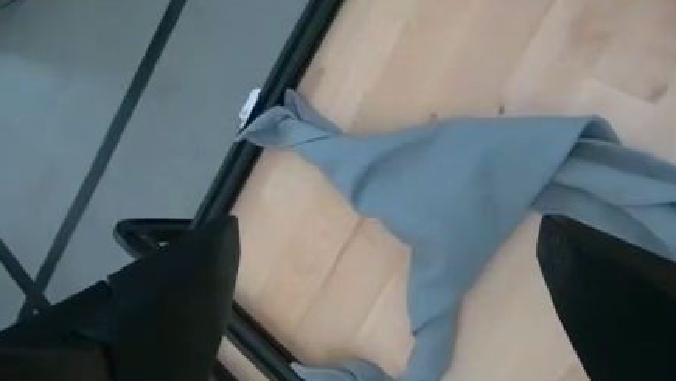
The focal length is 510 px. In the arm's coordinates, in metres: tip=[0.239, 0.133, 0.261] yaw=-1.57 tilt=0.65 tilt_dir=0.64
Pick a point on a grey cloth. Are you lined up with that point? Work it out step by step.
Grey cloth: at (501, 196)
Where the gripper would land if lowered vertically: (522, 237)
Offset right in the picture ≈ -0.009 m
Offset up in the picture ≈ 0.026 m
Picture right, in the arm's axes = (cos(yaw), sin(yaw)) = (cos(-1.57), sin(-1.57)) = (0.001, -1.000)
Picture up, in the arm's axes = (-sin(yaw), cos(yaw)) = (1.000, 0.001)
Move = offset right · picture right + offset up · picture up = -0.009 · (0.001, -1.000) + 0.026 · (1.000, 0.001) = (0.026, 0.009) m
New position = tip + move = (0.239, 0.133) + (0.026, 0.009) = (0.265, 0.142) m
Length of the move = √(0.026² + 0.009²) = 0.028 m
Lined up (within 0.02 m)? 0.028 ≥ 0.02, so no
